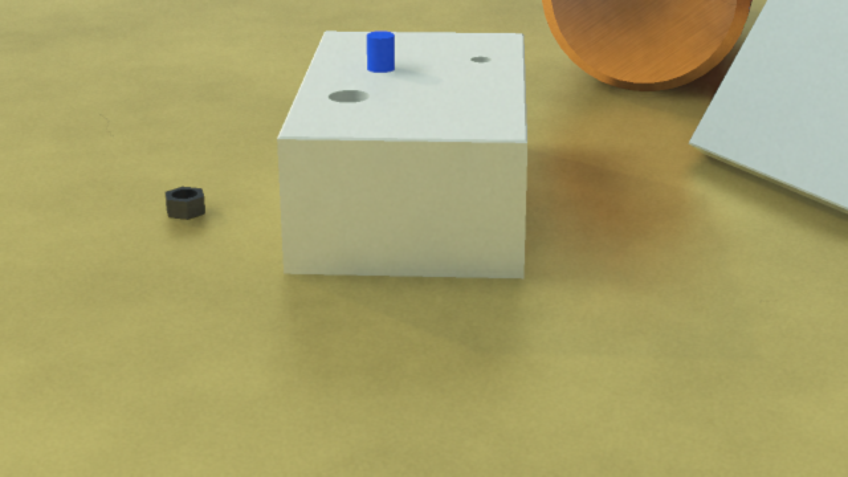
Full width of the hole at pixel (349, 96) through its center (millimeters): 10 mm
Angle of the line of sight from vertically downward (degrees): 66°
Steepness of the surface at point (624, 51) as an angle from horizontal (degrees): 90°
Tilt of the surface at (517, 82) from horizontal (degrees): 3°
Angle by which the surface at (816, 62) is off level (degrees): 55°
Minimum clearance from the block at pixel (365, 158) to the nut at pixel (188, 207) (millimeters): 25 mm
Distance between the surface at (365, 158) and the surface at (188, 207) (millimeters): 63 mm
